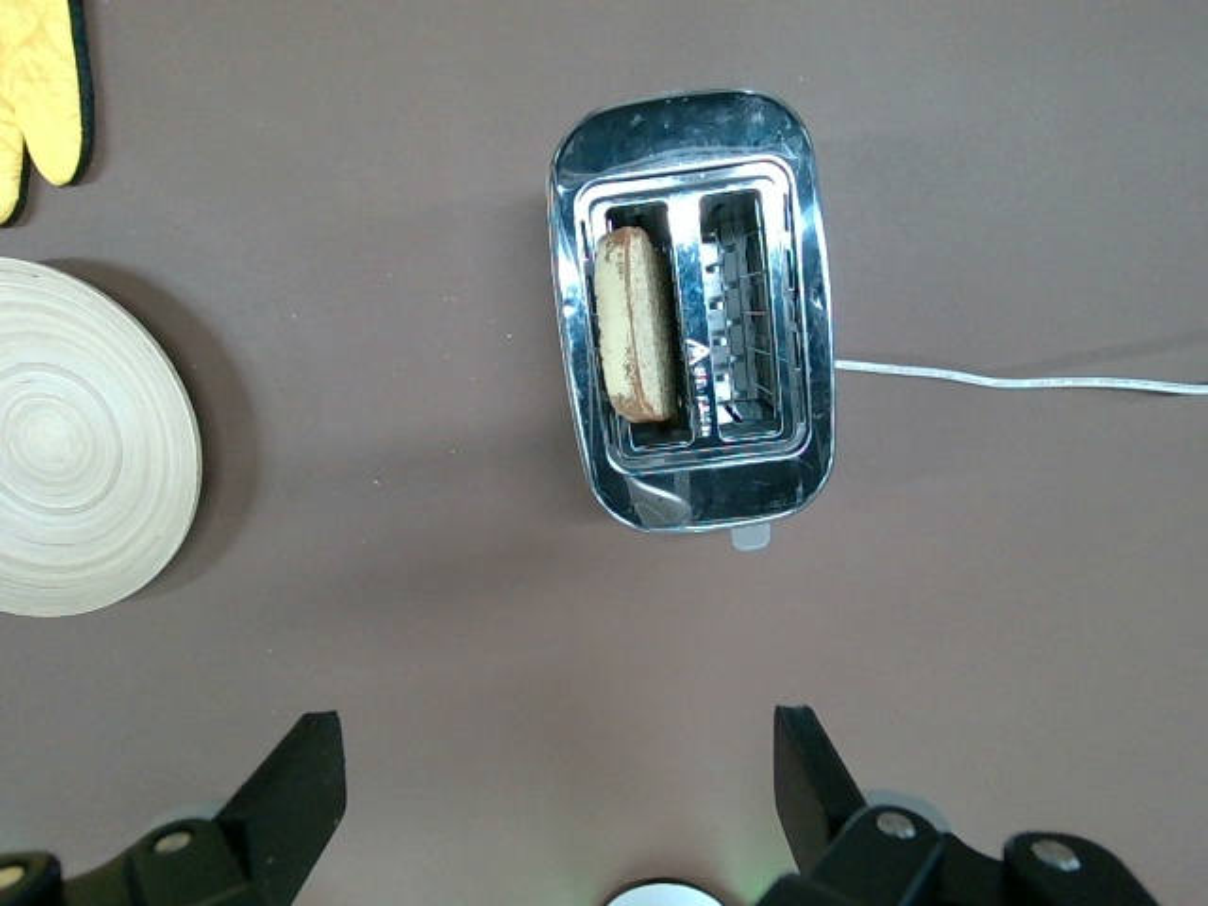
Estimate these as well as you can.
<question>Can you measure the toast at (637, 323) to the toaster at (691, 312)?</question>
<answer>3.8cm</answer>
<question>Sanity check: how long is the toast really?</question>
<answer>10.7cm</answer>
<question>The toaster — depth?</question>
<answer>41.5cm</answer>
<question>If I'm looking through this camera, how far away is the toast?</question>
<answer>39.6cm</answer>
